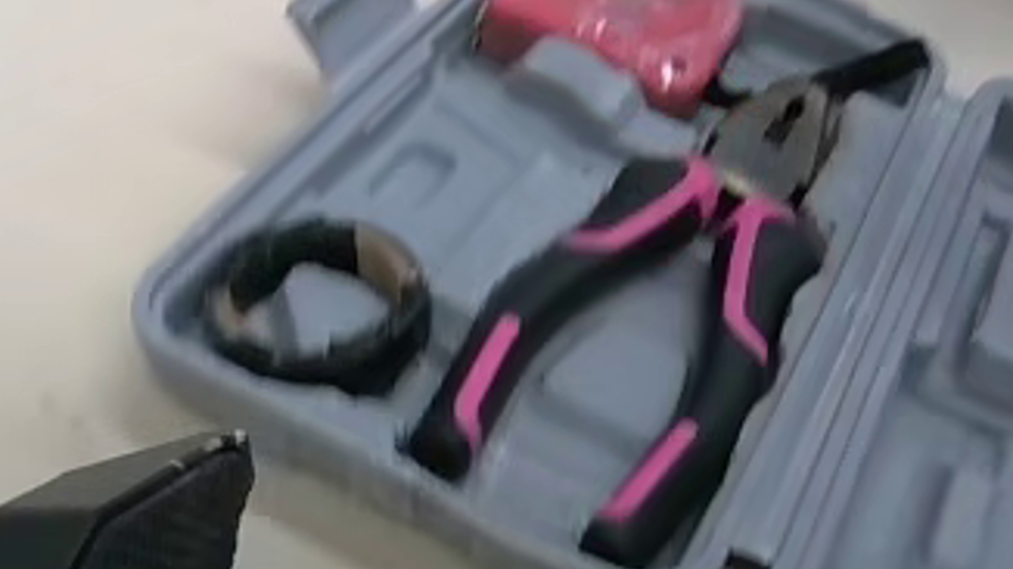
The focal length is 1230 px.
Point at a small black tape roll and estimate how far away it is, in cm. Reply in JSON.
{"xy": [358, 365], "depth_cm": 22.8}
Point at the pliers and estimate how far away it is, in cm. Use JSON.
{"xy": [737, 188], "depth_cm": 27.9}
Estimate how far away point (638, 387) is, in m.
0.25
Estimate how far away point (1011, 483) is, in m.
0.24
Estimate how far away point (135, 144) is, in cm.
28.2
